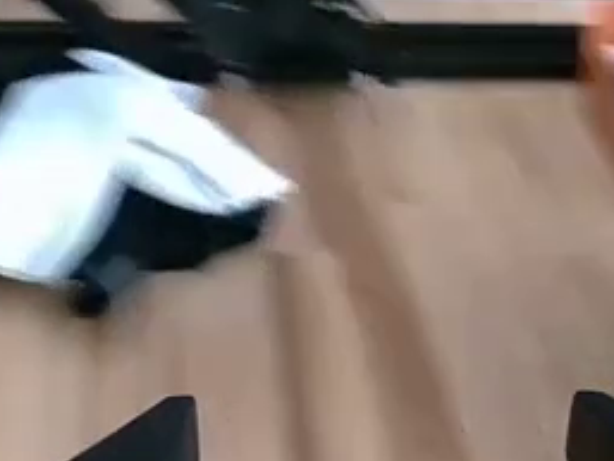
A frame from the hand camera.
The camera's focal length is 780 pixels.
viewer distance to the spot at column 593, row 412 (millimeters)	97
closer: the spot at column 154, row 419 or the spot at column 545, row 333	spot at column 154, row 419
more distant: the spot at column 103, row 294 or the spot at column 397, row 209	spot at column 397, row 209
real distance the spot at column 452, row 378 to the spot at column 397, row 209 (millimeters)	153
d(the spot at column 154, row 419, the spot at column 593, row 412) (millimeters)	56
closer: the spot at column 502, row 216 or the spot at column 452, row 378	spot at column 452, row 378
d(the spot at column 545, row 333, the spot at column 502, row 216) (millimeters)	112
